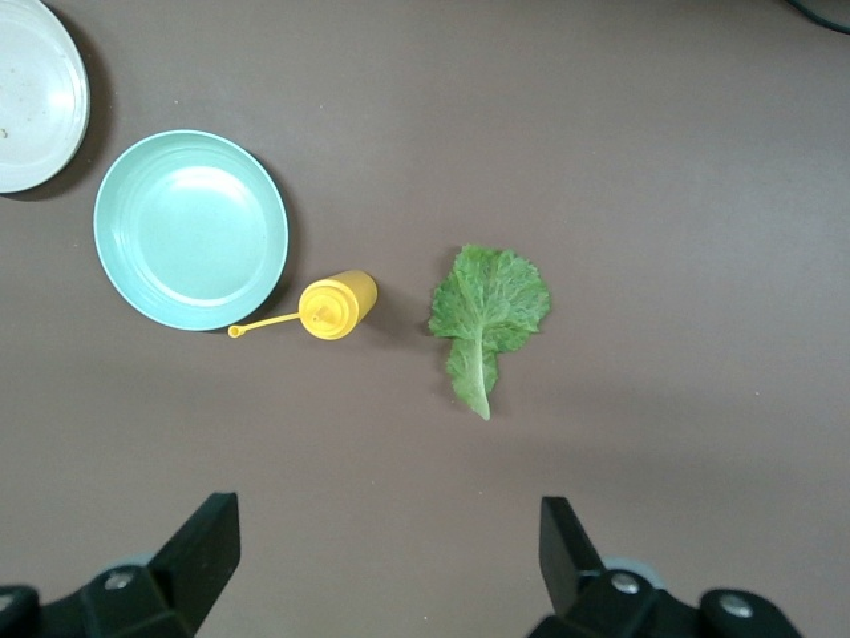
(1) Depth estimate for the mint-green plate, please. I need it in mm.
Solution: Roughly 532 millimetres.
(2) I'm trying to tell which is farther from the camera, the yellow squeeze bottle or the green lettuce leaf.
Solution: My answer is the green lettuce leaf.
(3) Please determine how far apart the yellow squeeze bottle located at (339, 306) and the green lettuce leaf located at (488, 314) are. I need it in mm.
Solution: Approximately 180 millimetres.
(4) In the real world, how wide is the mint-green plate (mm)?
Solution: I'd estimate 200 millimetres.
